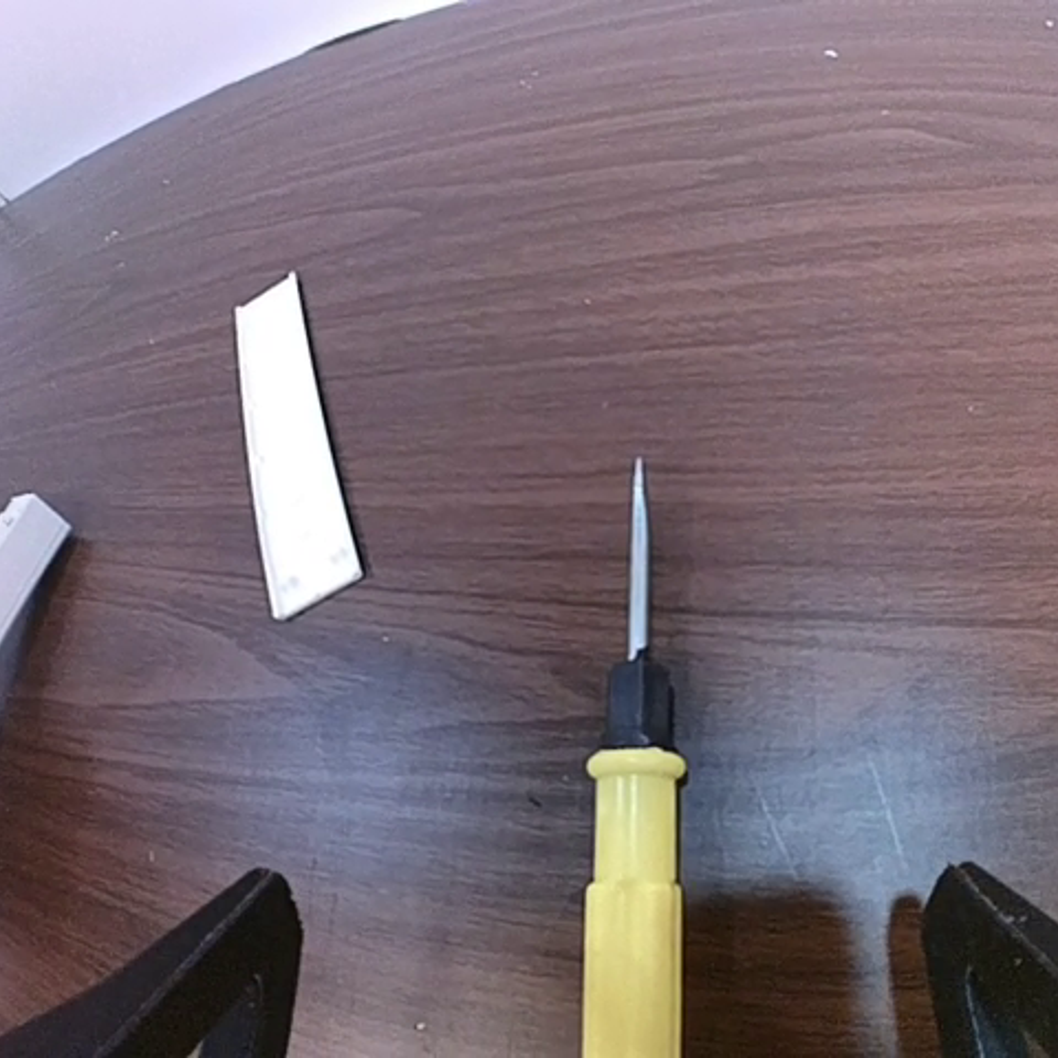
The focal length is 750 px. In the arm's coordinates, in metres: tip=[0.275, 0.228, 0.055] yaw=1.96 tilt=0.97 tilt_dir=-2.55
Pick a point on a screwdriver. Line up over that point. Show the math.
Screwdriver: at (631, 990)
Going straight down, the gripper lands at: (668, 921)
Offset right in the picture ≈ -0.006 m
Offset up in the picture ≈ -0.013 m
Picture right, in the arm's axes = (cos(yaw), sin(yaw)) = (cos(1.96), sin(1.96)) = (-0.379, 0.925)
Picture up, in the arm's axes = (-sin(yaw), cos(yaw)) = (-0.925, -0.379)
Move = offset right · picture right + offset up · picture up = -0.006 · (-0.379, 0.925) + (-0.013) · (-0.925, -0.379) = (0.014, -0.001) m
Goal = tip + move = (0.275, 0.228) + (0.014, -0.001) = (0.289, 0.227) m
Distance to move = √(0.014² + (-0.001)²) = 0.014 m
Lined up already (within 0.02 m)? 0.014 < 0.02, so yes
